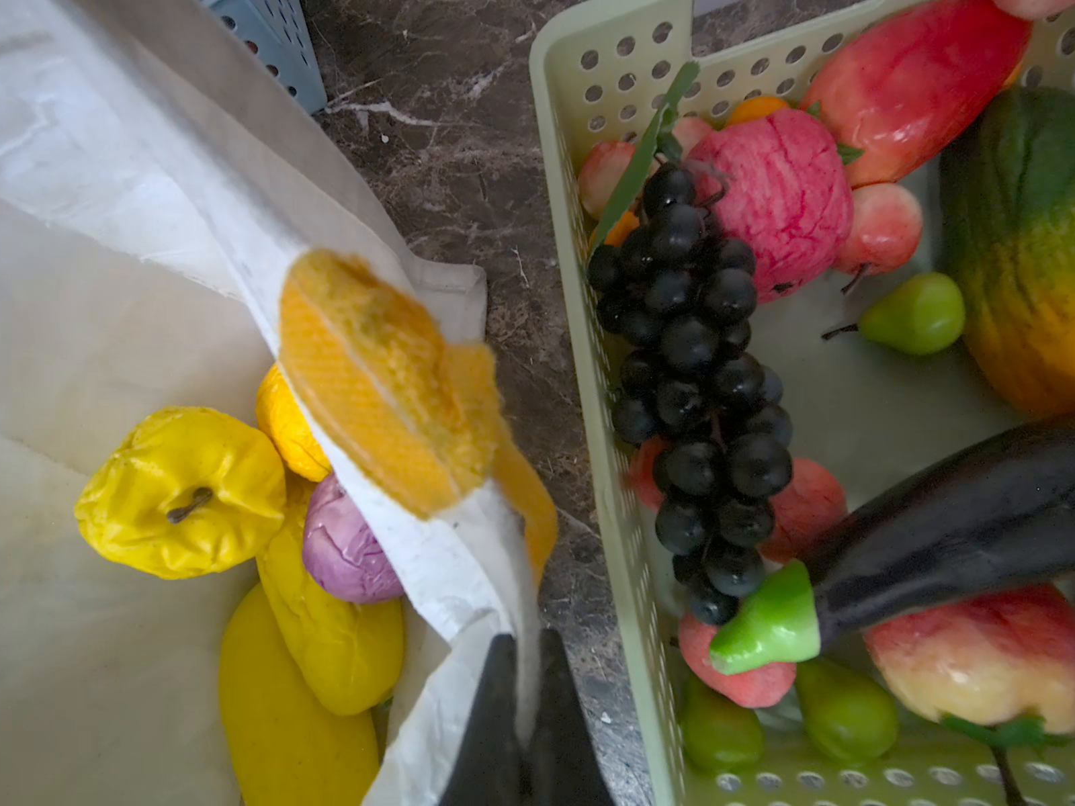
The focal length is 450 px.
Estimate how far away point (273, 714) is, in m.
0.194
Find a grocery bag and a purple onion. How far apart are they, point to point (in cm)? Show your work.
Grocery bag: at (100, 152), depth ≈ 10.3 cm
Purple onion: at (347, 561), depth ≈ 17.3 cm
Gap in the image plane ≈ 11.5 cm
Depth gap = 17.3 - 10.3 = 7.0 cm
Total distance = √(gap in the image plane² + depth gap²) = √(11.5² + 7.0²) = 13.5 cm
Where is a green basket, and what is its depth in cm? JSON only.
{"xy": [884, 412], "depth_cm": 20.2}
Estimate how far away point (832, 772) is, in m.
0.169
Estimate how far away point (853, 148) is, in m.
0.185
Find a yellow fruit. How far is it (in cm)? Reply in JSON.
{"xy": [181, 508], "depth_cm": 17.8}
